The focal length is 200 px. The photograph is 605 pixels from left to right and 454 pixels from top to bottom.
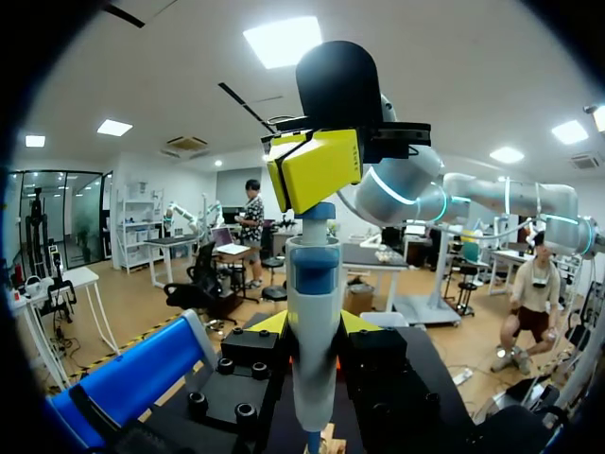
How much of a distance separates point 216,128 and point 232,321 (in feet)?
9.694

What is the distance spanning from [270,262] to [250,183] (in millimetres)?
1137

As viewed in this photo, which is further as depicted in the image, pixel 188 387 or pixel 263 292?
pixel 263 292

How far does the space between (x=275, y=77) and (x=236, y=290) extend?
8.989ft

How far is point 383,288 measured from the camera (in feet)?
10.127

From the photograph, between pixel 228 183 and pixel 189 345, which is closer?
pixel 189 345

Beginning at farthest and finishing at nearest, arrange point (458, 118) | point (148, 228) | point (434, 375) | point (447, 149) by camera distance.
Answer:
point (148, 228) > point (447, 149) > point (458, 118) > point (434, 375)

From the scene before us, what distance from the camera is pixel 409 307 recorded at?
218.4 cm

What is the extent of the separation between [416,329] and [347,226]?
15.450 ft

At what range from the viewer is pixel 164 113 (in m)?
1.804

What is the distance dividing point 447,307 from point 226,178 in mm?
6463

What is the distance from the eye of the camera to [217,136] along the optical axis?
3.107 metres

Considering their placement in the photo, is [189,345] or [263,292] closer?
[189,345]

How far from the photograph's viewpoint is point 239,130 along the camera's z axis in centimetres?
299.2

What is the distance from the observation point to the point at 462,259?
2086 millimetres

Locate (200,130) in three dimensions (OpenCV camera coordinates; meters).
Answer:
(-1.927, -1.830, 2.726)

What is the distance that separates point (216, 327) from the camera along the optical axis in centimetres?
172.9

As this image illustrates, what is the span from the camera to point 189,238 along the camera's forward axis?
9.176 ft

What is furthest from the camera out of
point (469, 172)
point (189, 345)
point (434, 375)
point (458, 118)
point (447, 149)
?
point (469, 172)

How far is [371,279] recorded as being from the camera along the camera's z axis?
3.403m

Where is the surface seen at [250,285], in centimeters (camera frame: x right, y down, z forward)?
(-96.3, 74.7, 293.9)

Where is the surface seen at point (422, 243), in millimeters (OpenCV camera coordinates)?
(2725, 168, 4473)

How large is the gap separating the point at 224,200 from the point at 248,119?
3.793 metres
